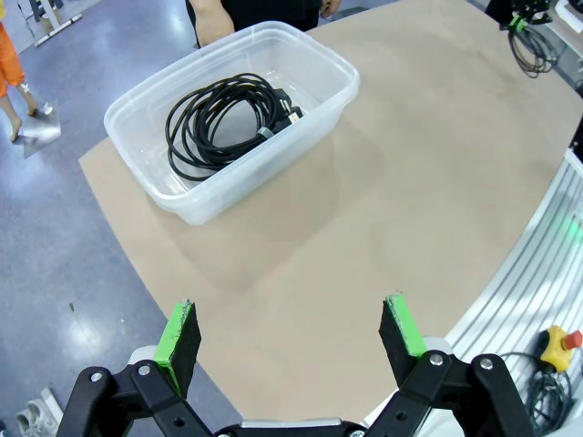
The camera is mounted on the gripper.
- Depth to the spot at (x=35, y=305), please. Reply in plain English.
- Depth: 47.2 inches.
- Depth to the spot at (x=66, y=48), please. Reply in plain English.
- Depth: 75.7 inches.
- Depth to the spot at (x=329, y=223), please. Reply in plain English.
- Depth: 18.4 inches.
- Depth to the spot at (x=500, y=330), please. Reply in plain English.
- Depth: 21.8 inches.
